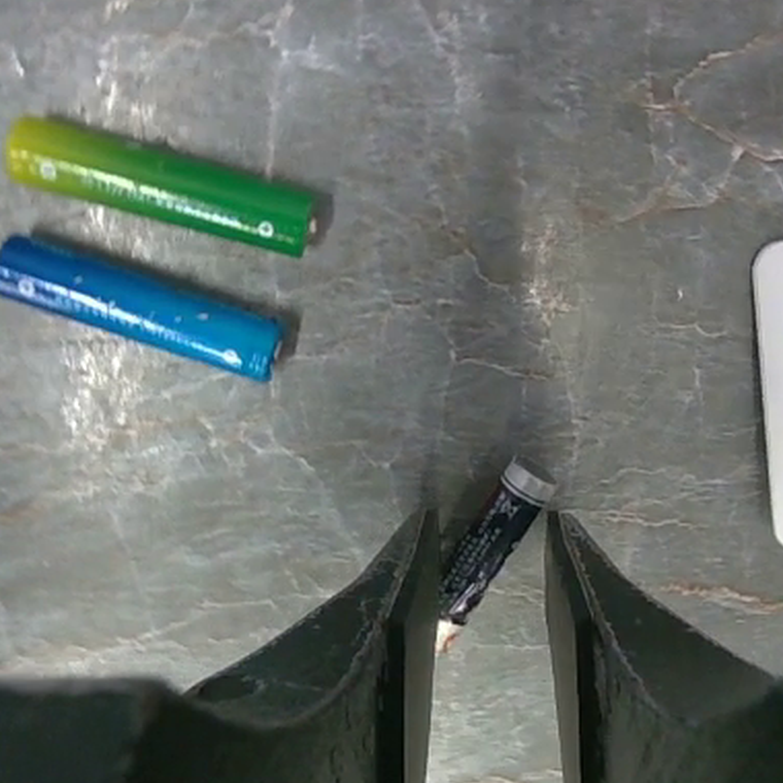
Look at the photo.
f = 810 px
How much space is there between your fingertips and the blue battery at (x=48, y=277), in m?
Distance is 0.083 meters.

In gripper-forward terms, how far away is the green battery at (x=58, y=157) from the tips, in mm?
Close to 22 millimeters.

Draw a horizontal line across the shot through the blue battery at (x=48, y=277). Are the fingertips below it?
Yes.

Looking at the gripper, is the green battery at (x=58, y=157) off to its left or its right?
The green battery at (x=58, y=157)? left.

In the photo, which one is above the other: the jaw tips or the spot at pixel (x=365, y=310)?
The spot at pixel (x=365, y=310) appears above the jaw tips in the photo.

